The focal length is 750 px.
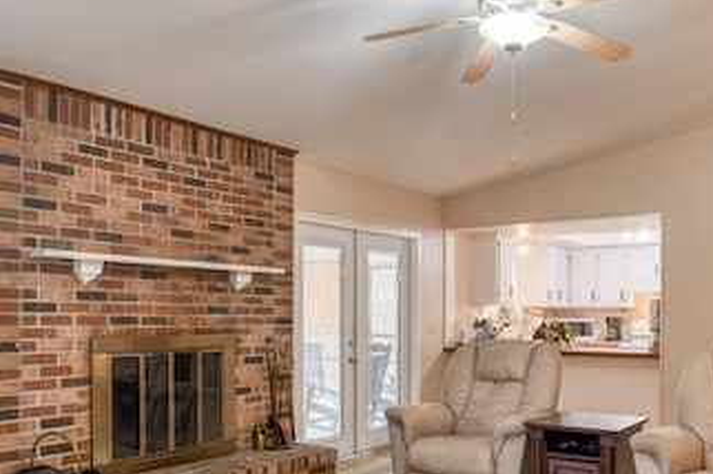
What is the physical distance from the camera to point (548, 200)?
23.6 ft

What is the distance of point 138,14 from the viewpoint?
11.4 ft

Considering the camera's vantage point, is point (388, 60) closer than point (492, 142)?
Yes

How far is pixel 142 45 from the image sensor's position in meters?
3.78

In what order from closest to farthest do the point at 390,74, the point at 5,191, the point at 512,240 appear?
the point at 5,191 → the point at 390,74 → the point at 512,240

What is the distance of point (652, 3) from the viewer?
4001 mm

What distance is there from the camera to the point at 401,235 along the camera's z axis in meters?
7.10

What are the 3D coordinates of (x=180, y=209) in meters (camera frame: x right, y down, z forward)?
(-1.14, -0.17, 4.82)

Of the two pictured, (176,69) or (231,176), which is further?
(231,176)

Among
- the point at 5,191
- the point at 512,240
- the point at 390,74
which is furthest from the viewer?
the point at 512,240

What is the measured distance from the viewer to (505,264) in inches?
316

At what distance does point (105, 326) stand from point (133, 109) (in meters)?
1.32

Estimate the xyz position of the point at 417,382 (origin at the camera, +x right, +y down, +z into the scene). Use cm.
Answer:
(57, 140, 705)

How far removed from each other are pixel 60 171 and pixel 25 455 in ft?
5.08

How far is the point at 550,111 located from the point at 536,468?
262cm

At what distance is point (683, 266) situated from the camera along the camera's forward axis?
6.48 metres

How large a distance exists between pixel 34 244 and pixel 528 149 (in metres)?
4.10

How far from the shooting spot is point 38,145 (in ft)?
13.2

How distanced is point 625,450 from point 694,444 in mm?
430

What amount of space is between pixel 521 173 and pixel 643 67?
2339mm

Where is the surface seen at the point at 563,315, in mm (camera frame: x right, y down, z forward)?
(2836, 1113, 10394)

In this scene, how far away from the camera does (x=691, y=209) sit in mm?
6487

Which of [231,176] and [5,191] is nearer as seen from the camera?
[5,191]
